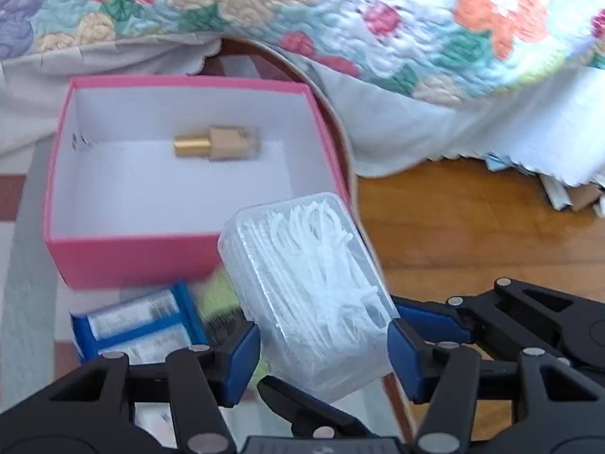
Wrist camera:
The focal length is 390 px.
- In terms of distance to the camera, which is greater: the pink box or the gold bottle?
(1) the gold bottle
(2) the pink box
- (1) the gold bottle
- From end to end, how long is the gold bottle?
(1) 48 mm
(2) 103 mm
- (2) 103 mm
